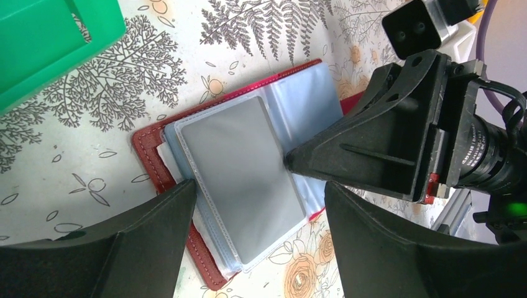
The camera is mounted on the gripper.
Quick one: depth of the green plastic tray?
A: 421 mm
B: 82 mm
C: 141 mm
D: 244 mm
B
